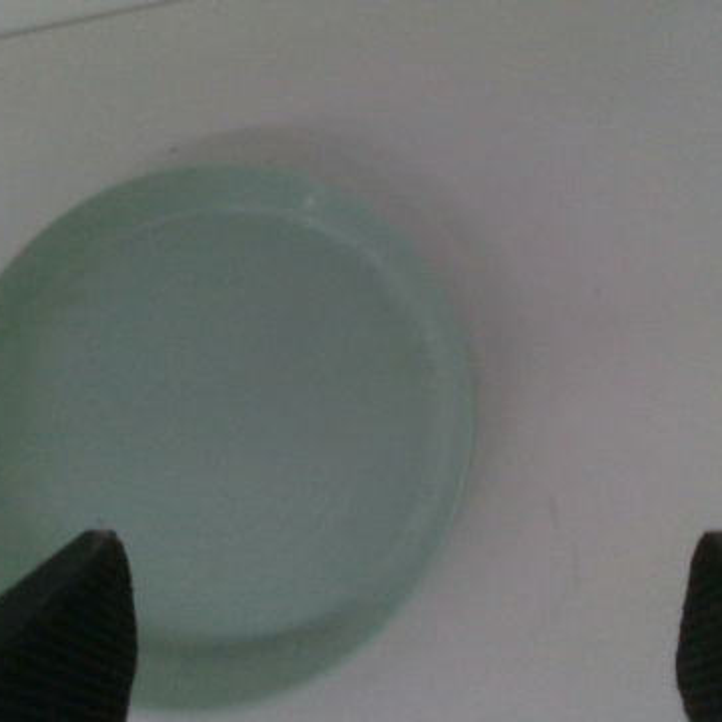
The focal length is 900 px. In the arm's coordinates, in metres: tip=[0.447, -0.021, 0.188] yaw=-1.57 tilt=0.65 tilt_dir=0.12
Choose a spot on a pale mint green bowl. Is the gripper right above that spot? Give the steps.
Pale mint green bowl: pixel (207, 434)
Spot straight below the gripper: (427, 632)
Offset right in the image: about -0.075 m
Offset up in the image: about 0.066 m
Image right, in the arm's axes = (cos(yaw), sin(yaw)) = (cos(-1.57), sin(-1.57)) = (0.001, -1.000)
Image up, in the arm's axes = (-sin(yaw), cos(yaw)) = (1.000, 0.001)
Move = offset right * image right + offset up * image up = -0.075 * (0.001, -1.000) + 0.066 * (1.000, 0.001) = (0.066, 0.075) m
New position = tip + move = (0.447, -0.021) + (0.066, 0.075) = (0.513, 0.054) m
Length of the move = sqrt(0.066^2 + 0.075^2) = 0.100 m
Lined up (within 0.02 m)? 0.100 >= 0.02, so no
